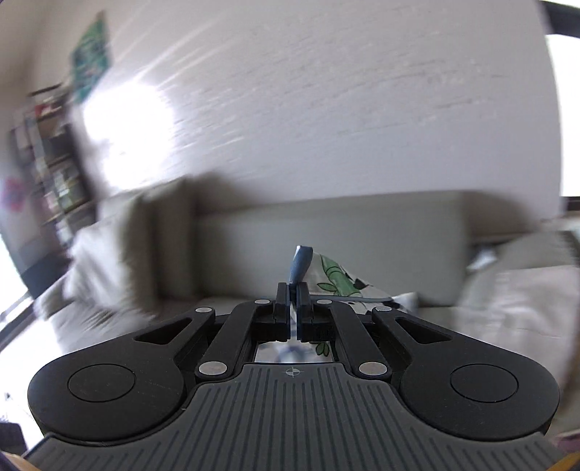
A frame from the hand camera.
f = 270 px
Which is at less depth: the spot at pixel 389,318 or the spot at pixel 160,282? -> the spot at pixel 389,318
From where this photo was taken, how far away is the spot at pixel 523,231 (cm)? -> 56.4 cm
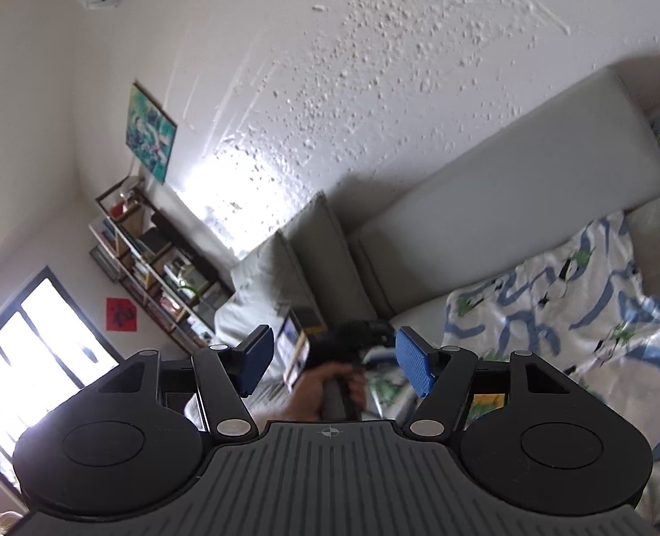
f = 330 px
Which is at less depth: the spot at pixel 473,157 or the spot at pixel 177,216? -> the spot at pixel 473,157
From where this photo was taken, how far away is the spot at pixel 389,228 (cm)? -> 92.1 cm
